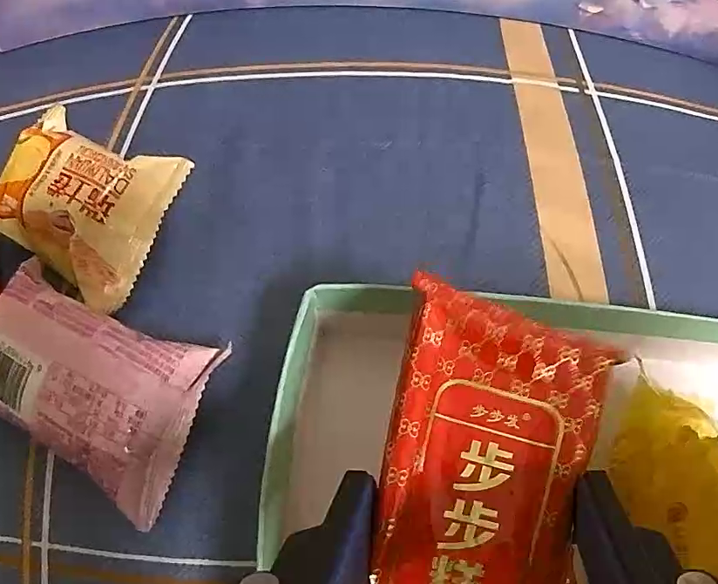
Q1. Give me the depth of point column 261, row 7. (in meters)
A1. 0.297m

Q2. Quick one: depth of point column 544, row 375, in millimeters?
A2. 117mm

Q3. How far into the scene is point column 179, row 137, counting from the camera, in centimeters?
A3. 24.3cm

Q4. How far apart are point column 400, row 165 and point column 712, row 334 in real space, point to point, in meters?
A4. 0.147m

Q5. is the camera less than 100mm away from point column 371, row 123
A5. no

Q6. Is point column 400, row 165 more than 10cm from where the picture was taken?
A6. yes

